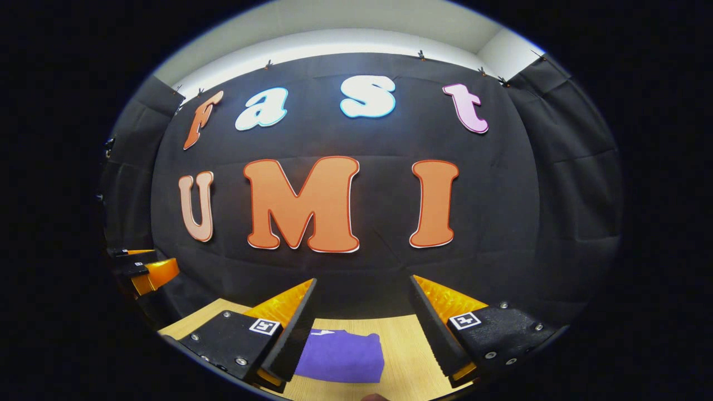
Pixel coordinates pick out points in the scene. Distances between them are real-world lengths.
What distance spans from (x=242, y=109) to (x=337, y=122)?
40.0 centimetres

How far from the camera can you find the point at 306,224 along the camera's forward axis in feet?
1.59

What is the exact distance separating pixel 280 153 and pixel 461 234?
2.108ft

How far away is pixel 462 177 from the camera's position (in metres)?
0.50

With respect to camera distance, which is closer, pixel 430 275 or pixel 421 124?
pixel 421 124

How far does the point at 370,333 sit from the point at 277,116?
922 millimetres

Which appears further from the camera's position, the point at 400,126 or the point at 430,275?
the point at 430,275

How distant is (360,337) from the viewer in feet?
1.56

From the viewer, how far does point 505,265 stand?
53.4 centimetres

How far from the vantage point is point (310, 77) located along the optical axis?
1.560 feet

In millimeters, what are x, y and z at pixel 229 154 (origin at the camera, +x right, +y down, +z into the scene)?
(-442, -199, 476)

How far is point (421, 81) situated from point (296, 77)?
46.3cm

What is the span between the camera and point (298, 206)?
482 millimetres

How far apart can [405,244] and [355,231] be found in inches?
6.17

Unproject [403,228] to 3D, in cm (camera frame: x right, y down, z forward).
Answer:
(13.2, 7.4, 50.5)

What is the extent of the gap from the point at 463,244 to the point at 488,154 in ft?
1.24

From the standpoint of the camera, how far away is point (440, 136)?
48.7cm

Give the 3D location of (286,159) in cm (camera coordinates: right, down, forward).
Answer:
(-20.7, -15.3, 47.6)

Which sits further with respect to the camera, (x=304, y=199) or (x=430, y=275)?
(x=430, y=275)

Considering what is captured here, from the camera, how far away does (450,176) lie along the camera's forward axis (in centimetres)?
49.2

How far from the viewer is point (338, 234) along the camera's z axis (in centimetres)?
49.5
